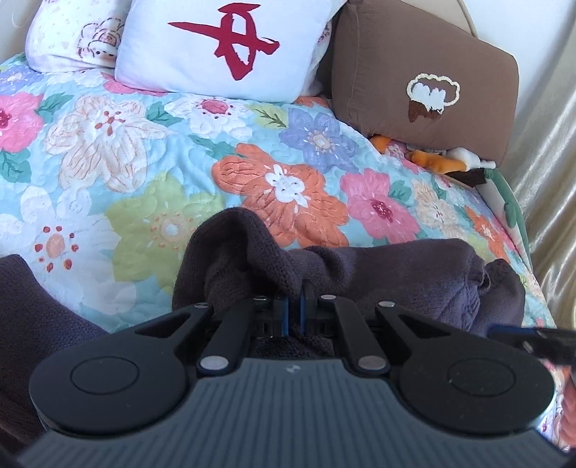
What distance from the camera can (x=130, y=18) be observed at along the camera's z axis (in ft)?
0.850

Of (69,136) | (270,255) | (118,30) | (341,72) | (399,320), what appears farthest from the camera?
(341,72)

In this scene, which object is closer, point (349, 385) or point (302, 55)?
point (349, 385)

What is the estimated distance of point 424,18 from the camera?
408 millimetres

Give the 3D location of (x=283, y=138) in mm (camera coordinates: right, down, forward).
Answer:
(-12, -128, 390)

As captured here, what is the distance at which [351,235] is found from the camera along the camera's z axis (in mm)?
314

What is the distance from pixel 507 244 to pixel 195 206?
2.561ft

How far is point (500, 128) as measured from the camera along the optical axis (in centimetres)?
57.7

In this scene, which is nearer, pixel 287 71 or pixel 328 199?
pixel 328 199

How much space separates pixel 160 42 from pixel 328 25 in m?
0.351

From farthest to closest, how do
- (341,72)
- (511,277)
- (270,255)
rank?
1. (341,72)
2. (511,277)
3. (270,255)

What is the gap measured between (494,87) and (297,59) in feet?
1.803

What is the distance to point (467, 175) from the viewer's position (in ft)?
2.163

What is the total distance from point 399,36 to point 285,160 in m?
0.373

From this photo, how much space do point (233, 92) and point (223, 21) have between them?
12.0 centimetres

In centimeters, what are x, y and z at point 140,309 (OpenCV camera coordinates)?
(-11.4, 6.4, 17.2)

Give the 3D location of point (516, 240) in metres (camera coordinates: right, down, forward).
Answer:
(0.669, 0.049, 0.593)

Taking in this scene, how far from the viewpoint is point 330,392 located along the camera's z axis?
0.051m

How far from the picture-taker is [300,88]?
17.85 inches

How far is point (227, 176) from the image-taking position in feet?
0.909

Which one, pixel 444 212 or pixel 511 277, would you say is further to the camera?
pixel 444 212

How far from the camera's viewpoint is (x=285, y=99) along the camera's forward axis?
0.443 meters

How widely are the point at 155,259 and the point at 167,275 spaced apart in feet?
0.059
